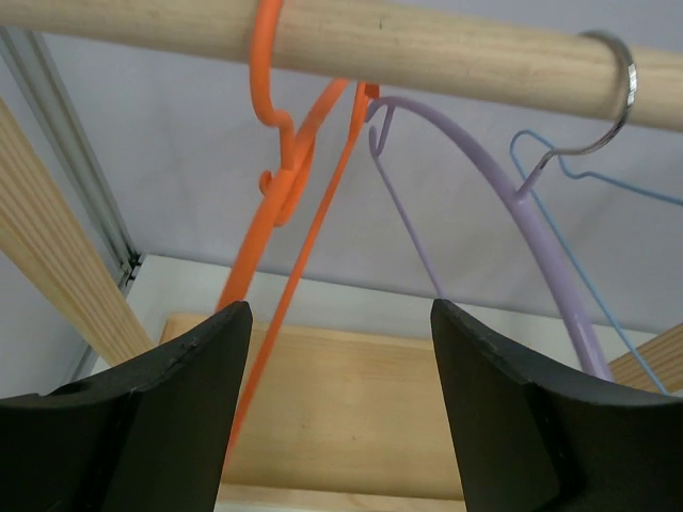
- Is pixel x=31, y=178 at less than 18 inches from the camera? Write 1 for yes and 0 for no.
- 1
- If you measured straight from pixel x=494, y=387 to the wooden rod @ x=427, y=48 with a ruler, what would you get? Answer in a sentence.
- The vector from pixel x=494, y=387 to the wooden rod @ x=427, y=48 has a length of 4.3 inches.
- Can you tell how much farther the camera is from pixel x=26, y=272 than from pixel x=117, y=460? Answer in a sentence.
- From the camera, pixel x=26, y=272 is more distant than pixel x=117, y=460 by 7.7 inches.
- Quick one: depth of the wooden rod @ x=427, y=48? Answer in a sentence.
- In camera coordinates, the wooden rod @ x=427, y=48 has a depth of 5.4 inches.
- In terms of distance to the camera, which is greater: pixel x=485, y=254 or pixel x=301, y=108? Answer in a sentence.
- Checking pixel x=485, y=254 against pixel x=301, y=108, the farther from the camera turns out to be pixel x=485, y=254.
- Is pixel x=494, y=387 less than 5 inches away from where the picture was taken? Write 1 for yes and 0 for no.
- 1
